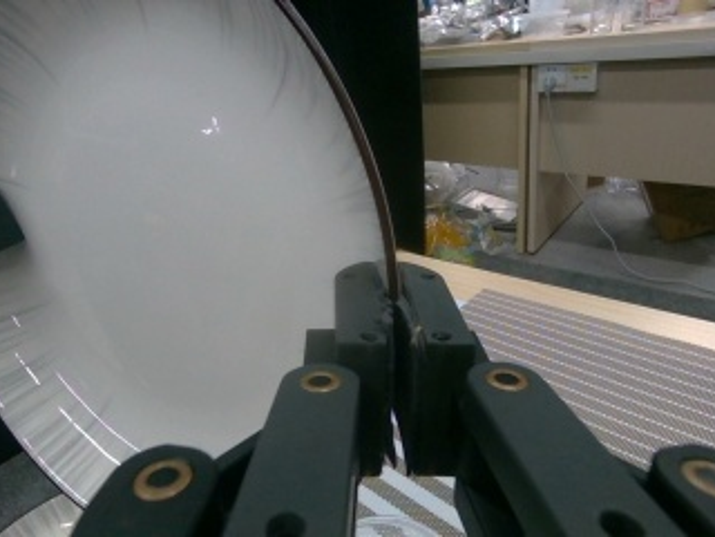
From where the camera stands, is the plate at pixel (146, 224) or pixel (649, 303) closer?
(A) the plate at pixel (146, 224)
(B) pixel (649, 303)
(A)
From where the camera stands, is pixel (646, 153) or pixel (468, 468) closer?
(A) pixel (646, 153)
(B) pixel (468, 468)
(B)
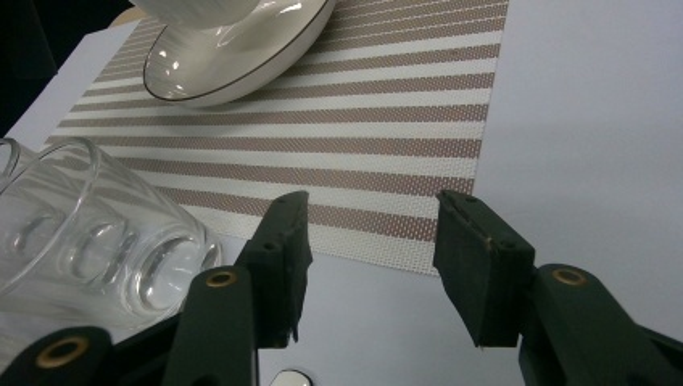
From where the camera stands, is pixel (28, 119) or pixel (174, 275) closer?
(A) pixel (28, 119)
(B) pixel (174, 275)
(B)
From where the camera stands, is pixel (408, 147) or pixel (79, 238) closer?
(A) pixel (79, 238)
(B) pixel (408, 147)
(A)
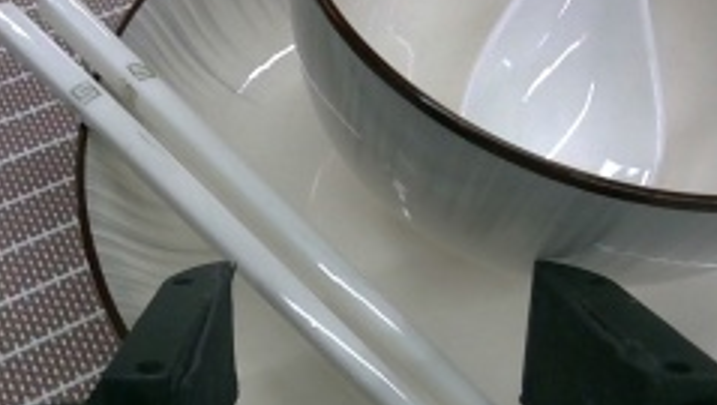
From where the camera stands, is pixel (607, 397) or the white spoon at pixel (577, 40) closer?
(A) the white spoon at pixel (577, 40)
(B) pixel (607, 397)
(B)
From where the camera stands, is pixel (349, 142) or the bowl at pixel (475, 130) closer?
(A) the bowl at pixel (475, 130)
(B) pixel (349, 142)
(A)
